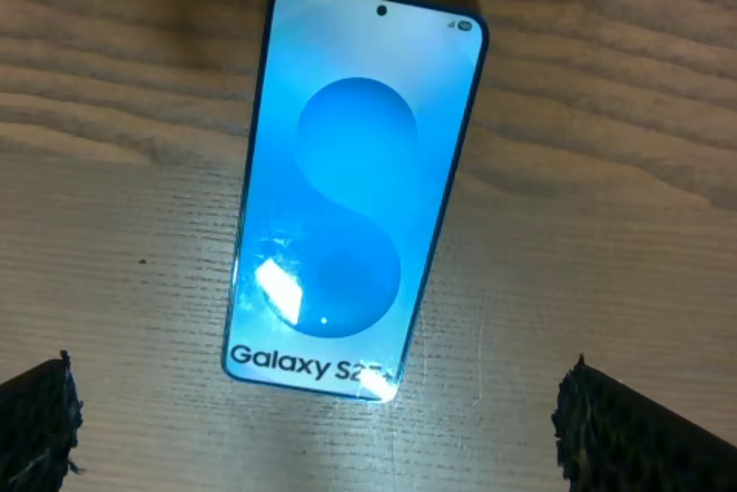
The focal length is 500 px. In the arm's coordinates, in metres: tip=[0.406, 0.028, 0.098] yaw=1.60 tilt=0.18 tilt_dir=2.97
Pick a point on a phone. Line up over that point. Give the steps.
Phone: pixel (372, 57)
Where the gripper would land: (312, 235)
Gap right in the image ≈ 0.020 m
Gap up in the image ≈ 0.063 m
Image right, in the arm's axes = (cos(yaw), sin(yaw)) = (cos(1.60), sin(1.60)) = (-0.029, 1.000)
Image up, in the arm's axes = (-sin(yaw), cos(yaw)) = (-1.000, -0.029)
Move = gap right × image right + gap up × image up = 0.020 × (-0.029, 1.000) + 0.063 × (-1.000, -0.029) = (-0.064, 0.018) m
Target = tip + move = (0.406, 0.028) + (-0.064, 0.018) = (0.342, 0.046) m
Length of the move = √((-0.064)² + 0.018²) = 0.066 m
Lined up to begin with (within 0.02 m)? 0.066 ≥ 0.02, so no
